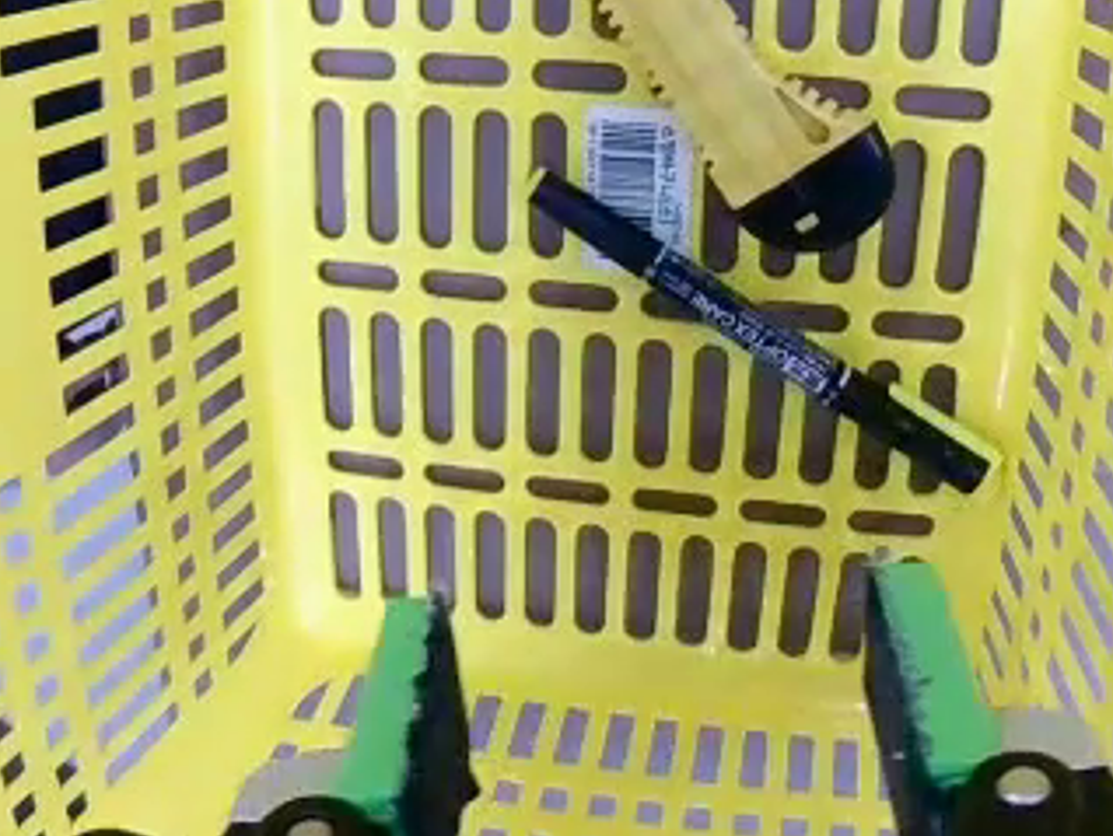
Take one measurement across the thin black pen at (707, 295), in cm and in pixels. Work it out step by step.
Physical size ≈ 12.6 cm
Opposite edges: (540, 183), (982, 479)
Size in pixels = √((982 − 540)² + (479 − 183)²) = 532 px
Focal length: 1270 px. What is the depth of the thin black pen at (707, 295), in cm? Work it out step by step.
Depth = focal length × physical size ÷ size in pixels = 1270 × 12.6 ÷ 532 = 30.1 cm
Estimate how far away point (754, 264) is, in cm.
29.4
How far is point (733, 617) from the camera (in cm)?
32.6
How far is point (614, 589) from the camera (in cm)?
32.9
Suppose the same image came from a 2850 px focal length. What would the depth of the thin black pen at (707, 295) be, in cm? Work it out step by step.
Depth = focal length × physical size ÷ size in pixels = 2850 × 12.6 ÷ 532 = 67.5 cm
